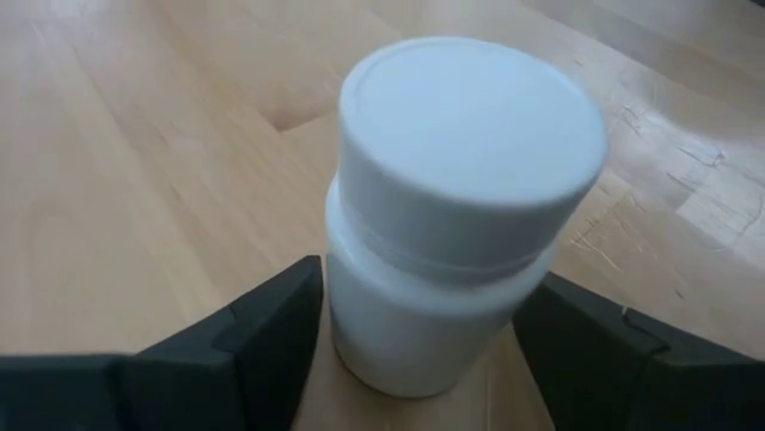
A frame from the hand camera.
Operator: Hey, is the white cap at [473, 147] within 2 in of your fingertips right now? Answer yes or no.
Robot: no
